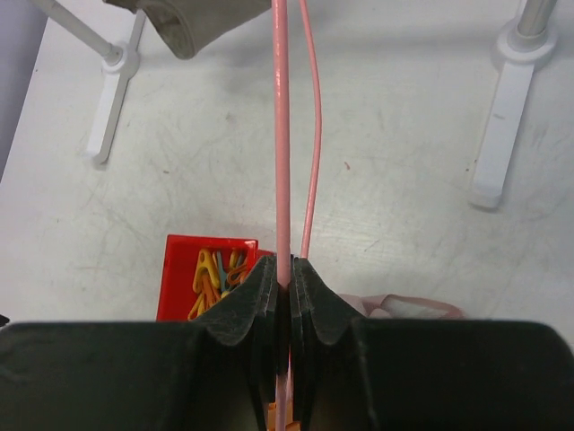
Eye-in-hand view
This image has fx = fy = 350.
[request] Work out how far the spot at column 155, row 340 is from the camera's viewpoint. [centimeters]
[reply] 3.2 centimeters
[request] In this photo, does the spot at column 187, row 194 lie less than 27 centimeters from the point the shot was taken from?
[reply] No
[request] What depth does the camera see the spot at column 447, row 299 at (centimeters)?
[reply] 37.8 centimeters
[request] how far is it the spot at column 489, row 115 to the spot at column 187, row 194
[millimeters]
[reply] 399 millimeters
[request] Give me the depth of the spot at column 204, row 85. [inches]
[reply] 21.3 inches
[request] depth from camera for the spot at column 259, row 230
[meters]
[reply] 0.469 meters
